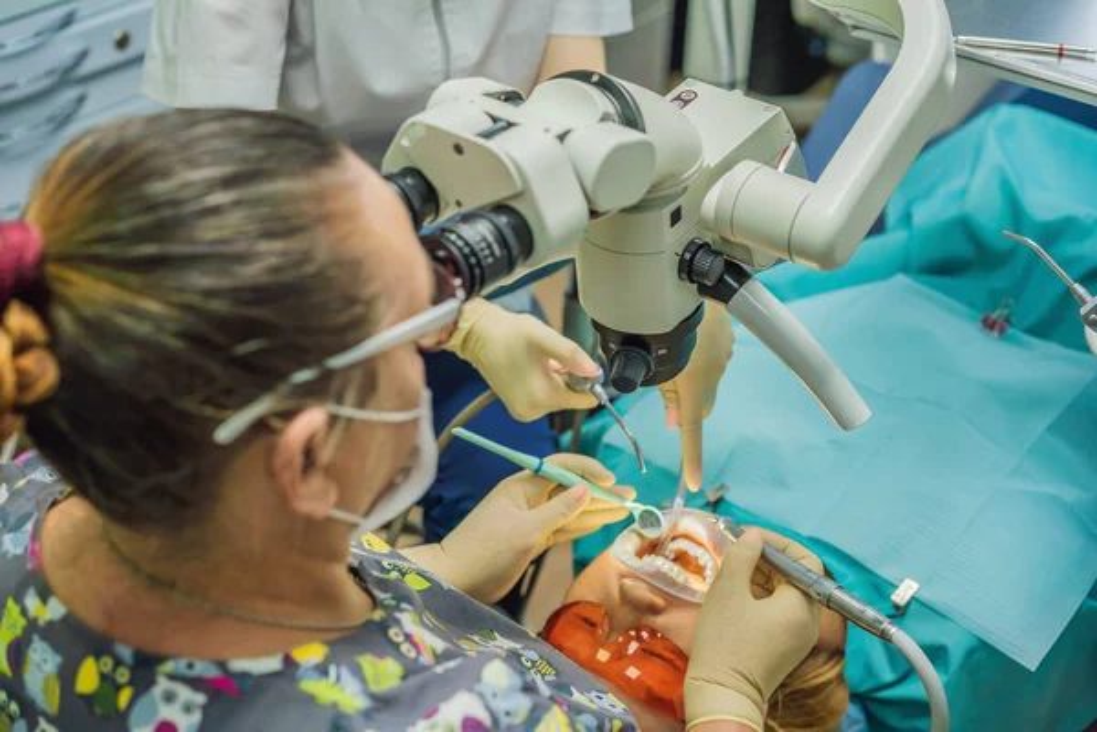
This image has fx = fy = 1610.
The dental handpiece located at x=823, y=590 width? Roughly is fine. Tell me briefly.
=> Something like 17 mm.
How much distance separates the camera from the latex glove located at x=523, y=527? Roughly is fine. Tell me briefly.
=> 1127 mm or so.
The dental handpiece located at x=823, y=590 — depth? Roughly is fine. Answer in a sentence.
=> It's 1046 mm away.
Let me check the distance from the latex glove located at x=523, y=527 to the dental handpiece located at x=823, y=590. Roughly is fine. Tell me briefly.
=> ~214 mm
